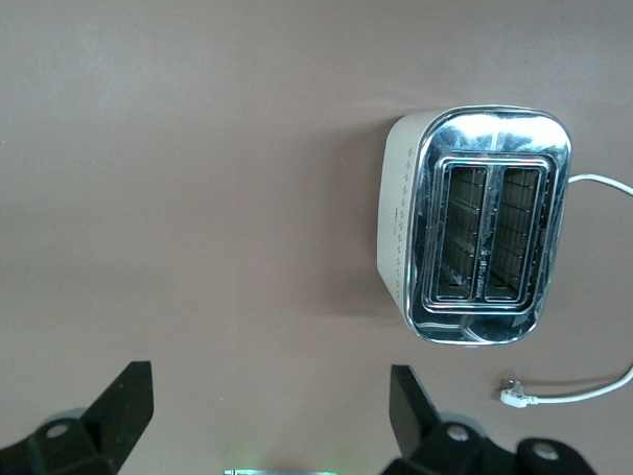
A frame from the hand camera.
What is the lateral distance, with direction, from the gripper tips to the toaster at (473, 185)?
Maybe 186 millimeters to the right.
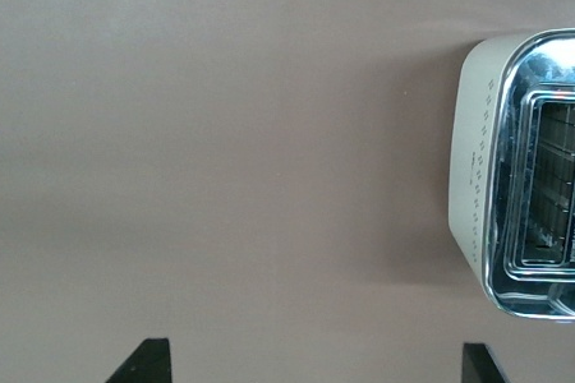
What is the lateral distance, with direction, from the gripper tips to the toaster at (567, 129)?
Maybe 190 millimeters to the right.
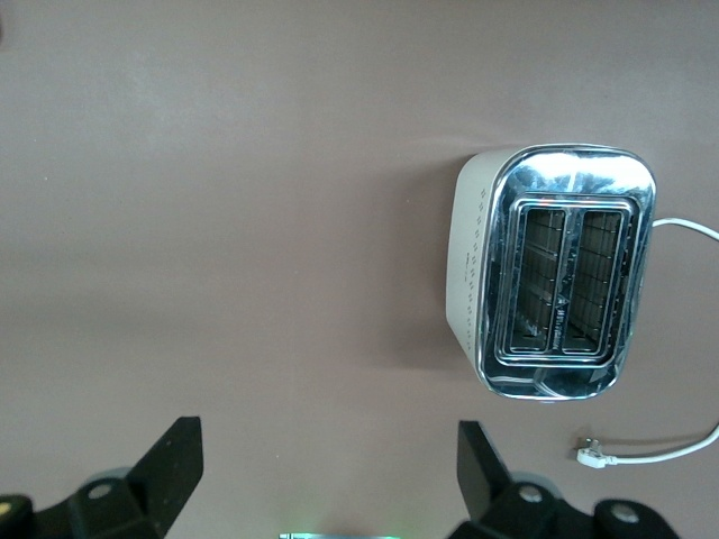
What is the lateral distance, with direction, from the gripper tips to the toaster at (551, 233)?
Maybe 190 millimeters to the right.
